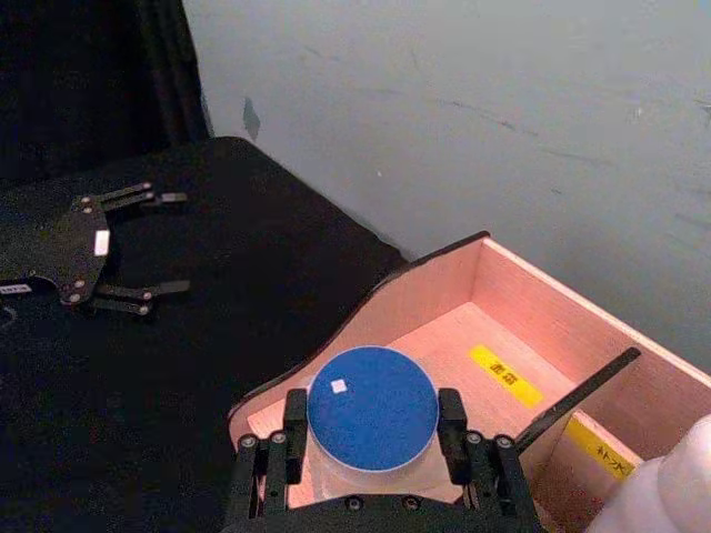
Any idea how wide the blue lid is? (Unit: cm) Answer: 4 centimetres
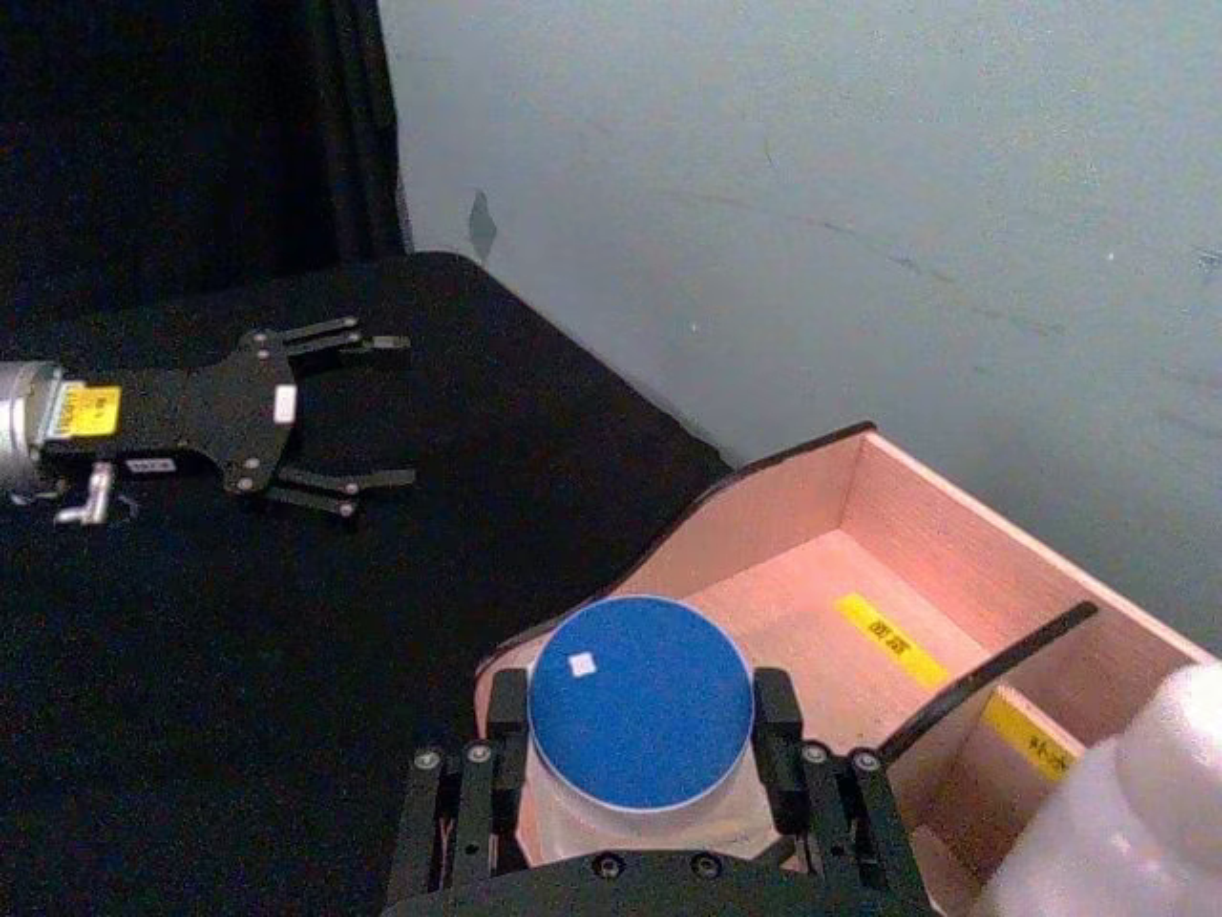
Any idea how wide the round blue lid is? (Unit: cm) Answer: 5 centimetres
